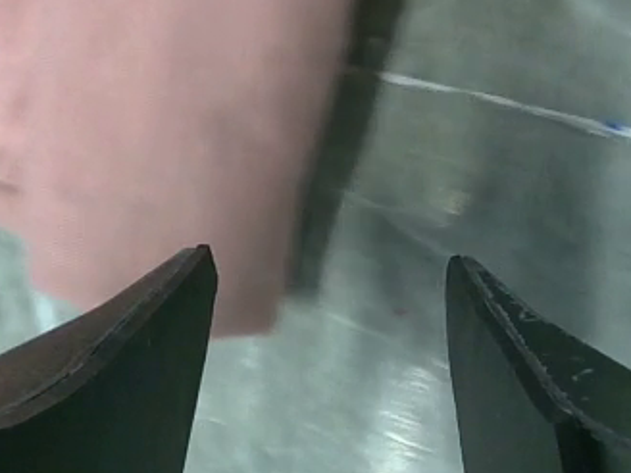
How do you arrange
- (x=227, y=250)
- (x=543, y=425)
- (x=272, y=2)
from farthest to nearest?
(x=227, y=250) > (x=272, y=2) > (x=543, y=425)

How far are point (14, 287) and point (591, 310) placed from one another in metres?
0.176

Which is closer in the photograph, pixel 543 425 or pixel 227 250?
pixel 543 425

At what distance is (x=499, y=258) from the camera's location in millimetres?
190

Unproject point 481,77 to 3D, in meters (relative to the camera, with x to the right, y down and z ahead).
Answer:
(0.043, -0.041, 0.188)

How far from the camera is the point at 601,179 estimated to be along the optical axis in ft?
0.590

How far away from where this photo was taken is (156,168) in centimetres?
18.5

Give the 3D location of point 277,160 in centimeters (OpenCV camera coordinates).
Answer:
(-0.9, -1.9, 18.4)

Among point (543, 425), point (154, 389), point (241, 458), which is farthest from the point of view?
point (241, 458)

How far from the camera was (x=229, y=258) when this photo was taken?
0.621 ft

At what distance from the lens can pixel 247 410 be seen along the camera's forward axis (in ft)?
0.722

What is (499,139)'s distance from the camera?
188mm

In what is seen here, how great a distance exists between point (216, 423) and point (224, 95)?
0.326ft

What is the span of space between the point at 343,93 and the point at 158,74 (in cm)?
5.0

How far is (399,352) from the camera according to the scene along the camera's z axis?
20.2 cm

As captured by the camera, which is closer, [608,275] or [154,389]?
[154,389]

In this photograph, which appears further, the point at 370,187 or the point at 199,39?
the point at 370,187

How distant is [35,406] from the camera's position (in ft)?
0.253

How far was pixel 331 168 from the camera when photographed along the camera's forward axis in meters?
0.205

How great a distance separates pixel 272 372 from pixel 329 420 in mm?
21

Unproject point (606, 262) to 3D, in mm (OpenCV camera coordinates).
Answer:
(71, 6, 181)

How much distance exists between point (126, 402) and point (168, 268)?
37mm

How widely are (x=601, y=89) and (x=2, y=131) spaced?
0.176 metres
